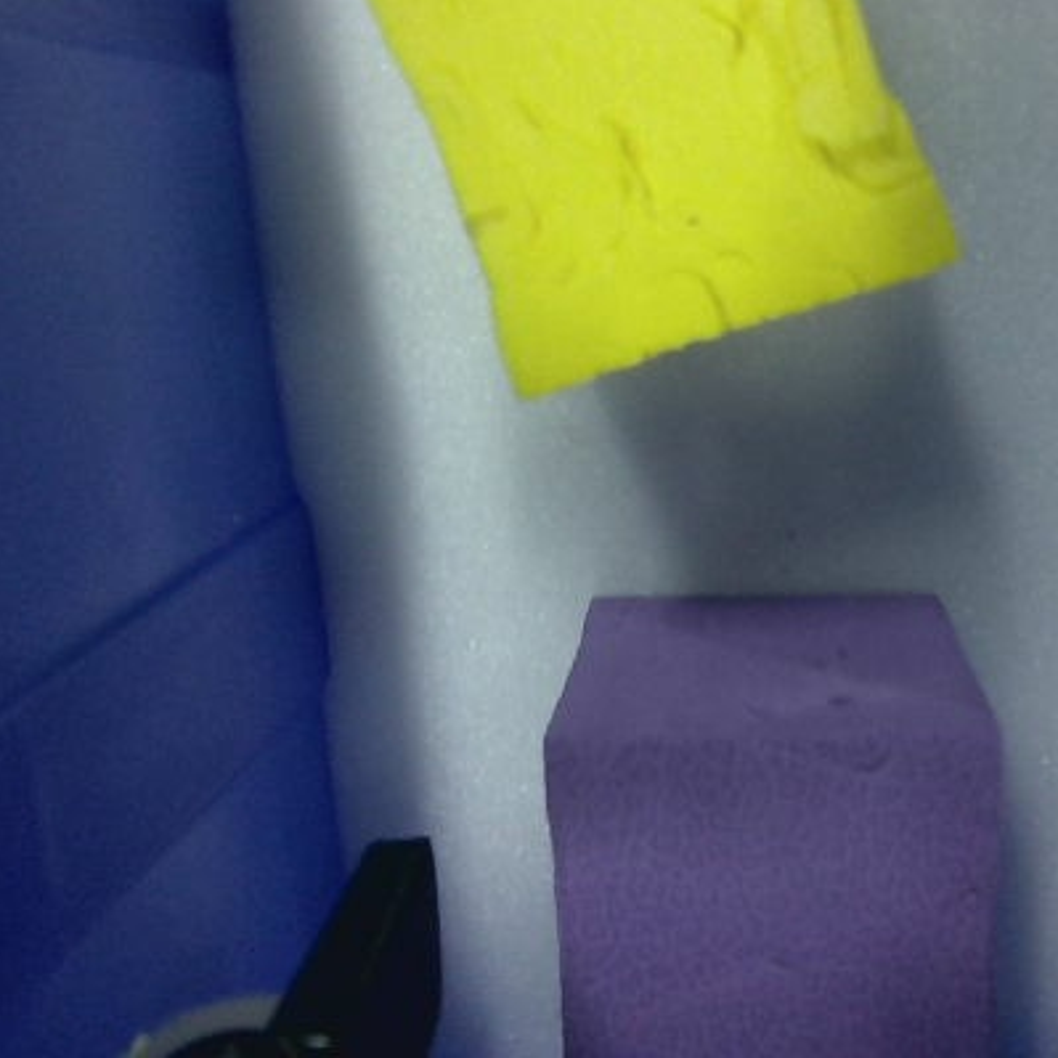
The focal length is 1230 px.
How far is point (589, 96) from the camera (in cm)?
13.9
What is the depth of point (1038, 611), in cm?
21.2
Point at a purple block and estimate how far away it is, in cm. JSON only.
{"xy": [764, 810], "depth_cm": 15.7}
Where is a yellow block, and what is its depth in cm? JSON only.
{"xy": [650, 104], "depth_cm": 14.0}
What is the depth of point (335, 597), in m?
0.214
